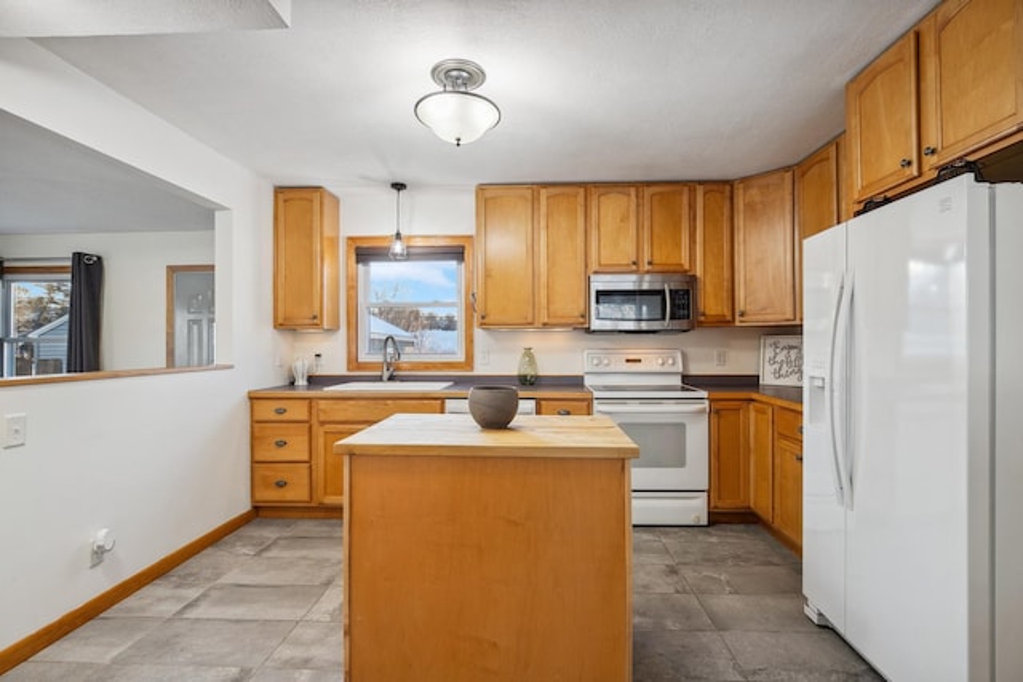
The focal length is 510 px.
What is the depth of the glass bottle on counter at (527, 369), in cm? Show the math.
Endpoints: (527, 346), (527, 386)
Actual size ≈ 29.5 cm
Size in the image = 386 - 346 = 40 px
Distance from the camera = focal length * actual size / size in the image = 510 * 29.5 / 40 = 376.1 cm
